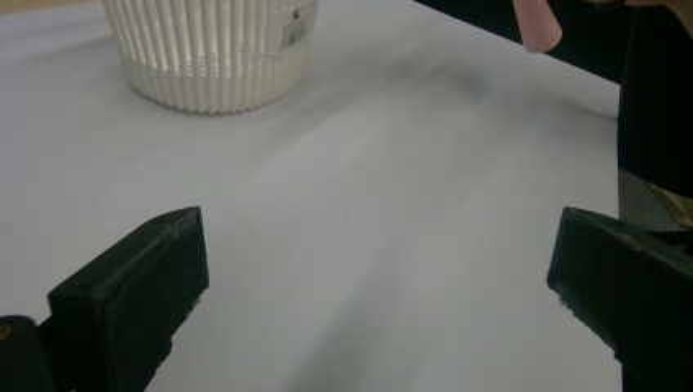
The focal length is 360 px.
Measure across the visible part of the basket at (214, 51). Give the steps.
True span ≈ 13.0 cm
Edges: (121, 57), (308, 57)
Apparent span = 308 - 121 = 187 px
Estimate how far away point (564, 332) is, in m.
0.20
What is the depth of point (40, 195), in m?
0.19
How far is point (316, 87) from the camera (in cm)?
31.8
